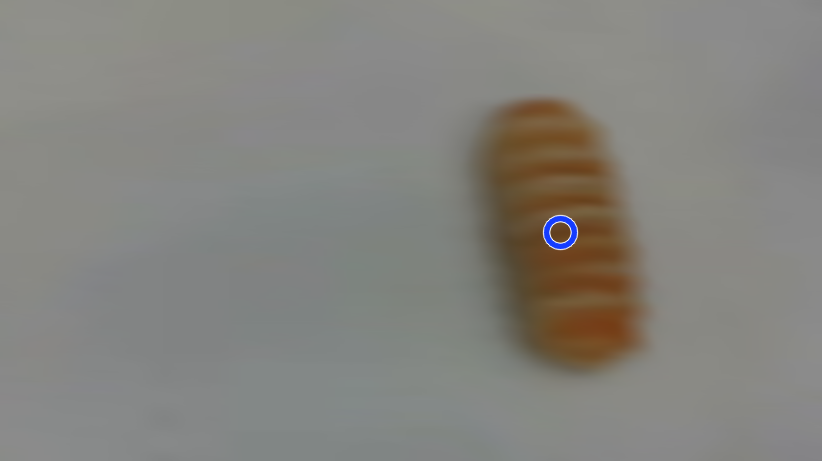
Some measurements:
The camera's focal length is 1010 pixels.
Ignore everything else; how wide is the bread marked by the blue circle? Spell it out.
Sixty-five millimetres

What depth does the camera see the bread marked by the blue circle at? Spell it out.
Four hundred ninety-four millimetres

